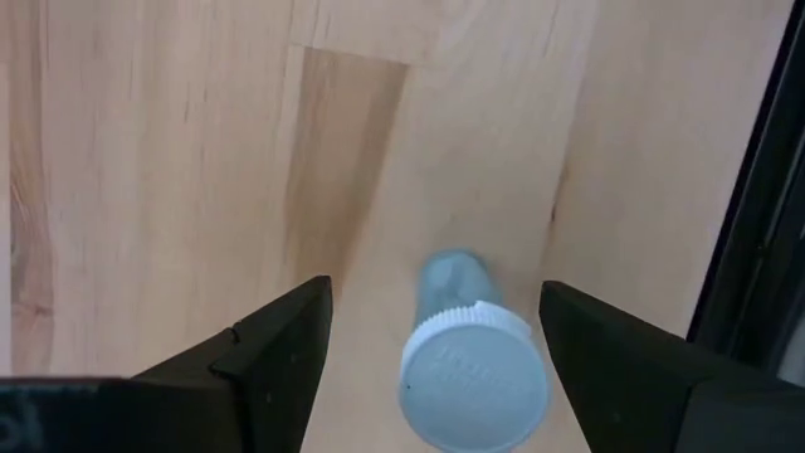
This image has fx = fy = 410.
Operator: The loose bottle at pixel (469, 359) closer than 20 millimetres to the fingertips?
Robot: Nope.
